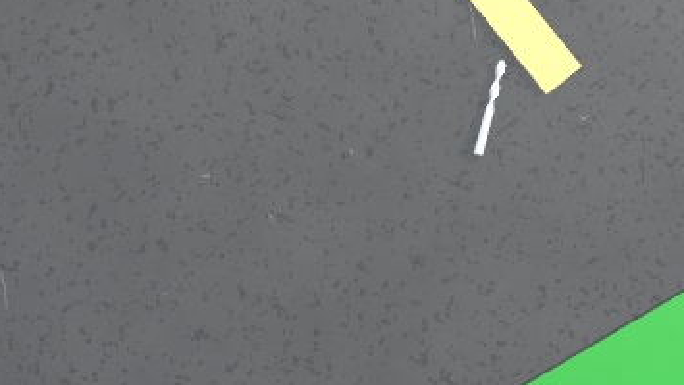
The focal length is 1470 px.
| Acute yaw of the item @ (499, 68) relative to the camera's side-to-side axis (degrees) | 75 |
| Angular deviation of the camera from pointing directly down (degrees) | 5 |
